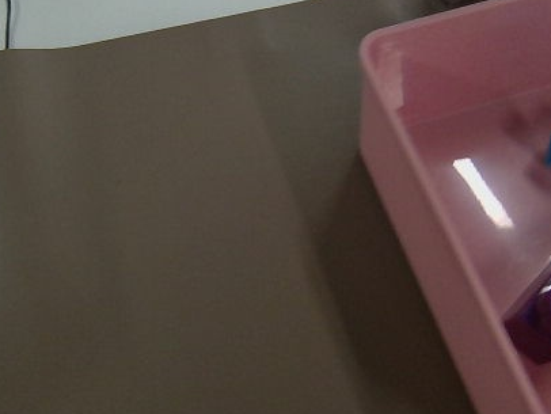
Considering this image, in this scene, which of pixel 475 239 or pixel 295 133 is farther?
pixel 295 133

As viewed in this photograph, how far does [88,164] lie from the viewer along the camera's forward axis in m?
0.420

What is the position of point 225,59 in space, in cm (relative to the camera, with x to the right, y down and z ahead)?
(-3.5, -10.5, 44.9)

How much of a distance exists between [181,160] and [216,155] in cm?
2.4

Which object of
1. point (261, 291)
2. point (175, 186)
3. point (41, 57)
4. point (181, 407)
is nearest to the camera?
point (181, 407)

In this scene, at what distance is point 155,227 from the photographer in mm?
402

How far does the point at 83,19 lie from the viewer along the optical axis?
1.950ft

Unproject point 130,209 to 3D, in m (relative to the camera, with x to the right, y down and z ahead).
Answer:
(-0.094, 0.002, 0.407)

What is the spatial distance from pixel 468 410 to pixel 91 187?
10.56 inches

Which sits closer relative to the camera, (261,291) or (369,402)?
(369,402)

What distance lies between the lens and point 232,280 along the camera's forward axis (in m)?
0.388

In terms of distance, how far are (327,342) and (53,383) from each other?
16.5 cm

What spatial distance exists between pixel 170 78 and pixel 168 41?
31mm

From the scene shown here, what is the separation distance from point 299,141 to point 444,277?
14.6 centimetres

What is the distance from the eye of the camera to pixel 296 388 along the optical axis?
364 mm

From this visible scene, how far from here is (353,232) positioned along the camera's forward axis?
39.8 cm

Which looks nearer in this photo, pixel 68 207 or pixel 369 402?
pixel 369 402

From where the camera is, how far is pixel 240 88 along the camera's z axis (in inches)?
17.30

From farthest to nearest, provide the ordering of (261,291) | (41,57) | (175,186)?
(41,57) → (175,186) → (261,291)

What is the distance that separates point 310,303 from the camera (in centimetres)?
38.2

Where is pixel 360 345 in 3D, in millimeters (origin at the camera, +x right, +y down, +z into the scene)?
(49, 81, 373)

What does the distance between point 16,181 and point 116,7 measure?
25.4cm

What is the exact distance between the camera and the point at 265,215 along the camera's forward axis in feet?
1.326
